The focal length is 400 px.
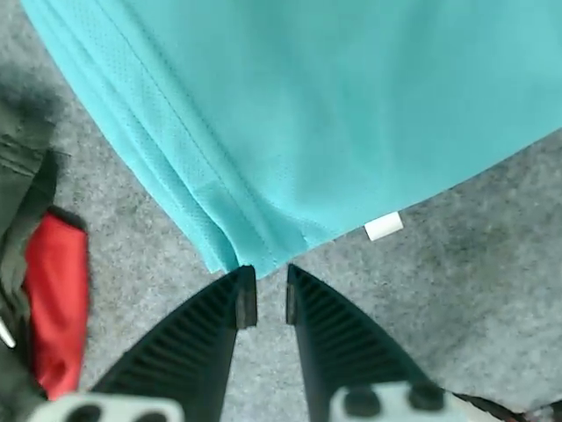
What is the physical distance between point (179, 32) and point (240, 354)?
13.2cm

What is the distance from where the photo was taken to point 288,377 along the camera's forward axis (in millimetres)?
187

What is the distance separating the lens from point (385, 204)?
153 millimetres

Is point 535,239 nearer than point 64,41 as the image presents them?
No

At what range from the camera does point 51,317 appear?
0.464 ft

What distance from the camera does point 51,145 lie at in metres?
0.131

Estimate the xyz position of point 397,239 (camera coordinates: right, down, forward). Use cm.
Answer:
(5.0, 1.3, 16.2)

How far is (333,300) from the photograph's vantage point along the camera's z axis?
108 mm

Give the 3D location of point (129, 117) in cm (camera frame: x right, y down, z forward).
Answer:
(-4.6, -2.9, 12.9)

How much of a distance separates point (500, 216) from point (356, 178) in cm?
6.2

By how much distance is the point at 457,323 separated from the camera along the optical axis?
18.6cm

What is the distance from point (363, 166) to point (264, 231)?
0.144 feet

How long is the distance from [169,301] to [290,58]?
4.19 inches

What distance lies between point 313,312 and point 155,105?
0.265ft

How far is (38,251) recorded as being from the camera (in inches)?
5.37

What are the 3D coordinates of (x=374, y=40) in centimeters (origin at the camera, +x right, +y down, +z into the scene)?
(3.2, -5.3, 12.8)

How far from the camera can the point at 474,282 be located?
6.94 inches

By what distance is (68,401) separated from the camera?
0.073 m

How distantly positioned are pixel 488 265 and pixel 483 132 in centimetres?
6.3
